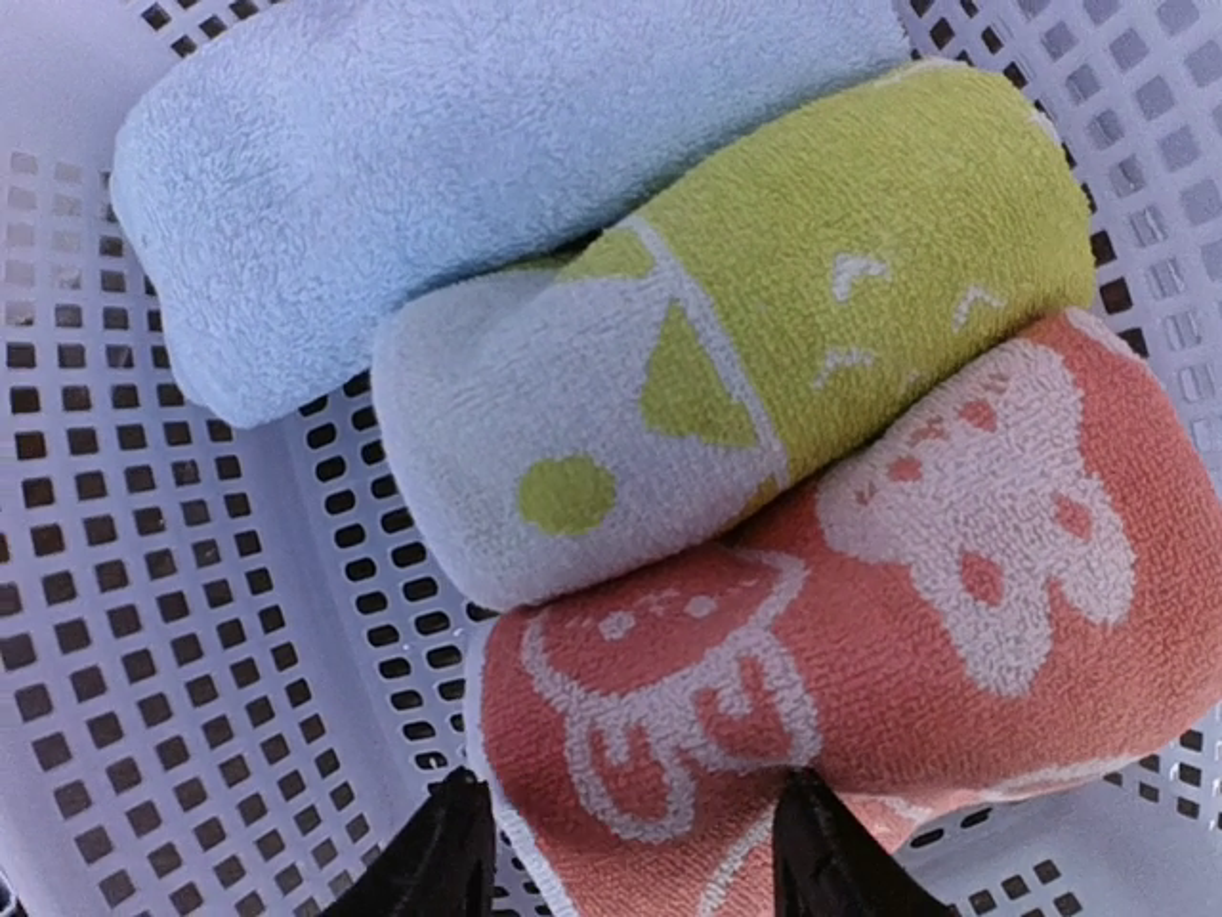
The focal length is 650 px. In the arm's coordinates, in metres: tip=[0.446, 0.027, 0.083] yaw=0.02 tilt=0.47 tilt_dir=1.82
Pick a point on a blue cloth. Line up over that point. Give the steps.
Blue cloth: pixel (350, 157)
Spot straight below the gripper: (631, 801)
Offset right in the picture ≈ -0.053 m
Offset up in the picture ≈ 0.113 m
Picture right, in the arm's axes = (cos(yaw), sin(yaw)) = (cos(0.02), sin(0.02)) = (1.000, 0.020)
Picture up, in the arm's axes = (-sin(yaw), cos(yaw)) = (-0.020, 1.000)
Move = offset right × picture right + offset up × picture up = -0.053 × (1.000, 0.020) + 0.113 × (-0.020, 1.000) = (-0.055, 0.112) m
Target = tip + move = (0.446, 0.027) + (-0.055, 0.112) = (0.391, 0.139) m
Length of the move = √((-0.055)² + 0.112²) = 0.125 m
Lined up to begin with (within 0.02 m)? 0.125 ≥ 0.02, so no
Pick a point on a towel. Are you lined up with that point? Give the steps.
Towel: pixel (579, 430)
Spot straight below the gripper: (631, 801)
Offset right in the picture ≈ -0.008 m
Offset up in the picture ≈ 0.059 m
Picture right, in the arm's axes = (cos(yaw), sin(yaw)) = (cos(0.02), sin(0.02)) = (1.000, 0.020)
Picture up, in the arm's axes = (-sin(yaw), cos(yaw)) = (-0.020, 1.000)
Move = offset right × picture right + offset up × picture up = -0.008 × (1.000, 0.020) + 0.059 × (-0.020, 1.000) = (-0.009, 0.059) m
Target = tip + move = (0.446, 0.027) + (-0.009, 0.059) = (0.437, 0.086) m
Length of the move = √((-0.009)² + 0.059²) = 0.060 m
Lined up (within 0.02 m)? 0.060 ≥ 0.02, so no
